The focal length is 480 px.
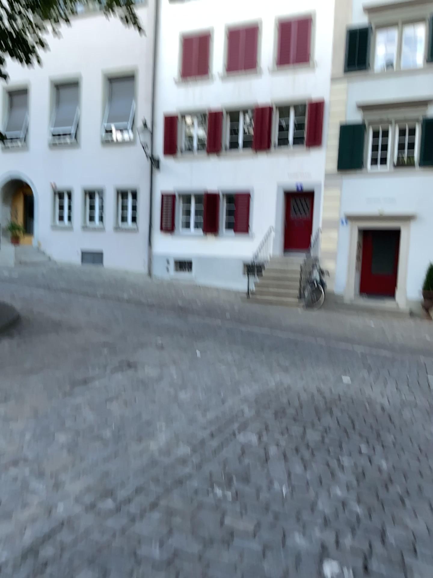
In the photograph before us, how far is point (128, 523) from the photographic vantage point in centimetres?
231

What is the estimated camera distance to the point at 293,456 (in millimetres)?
3395

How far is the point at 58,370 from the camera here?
188 inches

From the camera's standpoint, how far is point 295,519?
2.54 m

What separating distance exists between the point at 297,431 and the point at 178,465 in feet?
4.16

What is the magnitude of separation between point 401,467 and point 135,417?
2.00 metres

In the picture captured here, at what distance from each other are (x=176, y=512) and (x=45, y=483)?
75cm

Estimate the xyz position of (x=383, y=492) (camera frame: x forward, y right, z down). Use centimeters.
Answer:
(297, 104, 130)

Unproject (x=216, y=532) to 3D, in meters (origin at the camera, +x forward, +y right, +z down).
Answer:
(2.32, 0.00, 1.21)

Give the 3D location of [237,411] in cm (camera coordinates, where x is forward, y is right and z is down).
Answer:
(427, 19, 114)

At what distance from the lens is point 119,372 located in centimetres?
497

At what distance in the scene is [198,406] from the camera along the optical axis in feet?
14.0

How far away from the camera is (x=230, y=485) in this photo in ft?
9.31

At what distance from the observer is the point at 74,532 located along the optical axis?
2.20m

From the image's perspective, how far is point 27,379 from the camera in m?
4.40

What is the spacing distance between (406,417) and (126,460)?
283 cm
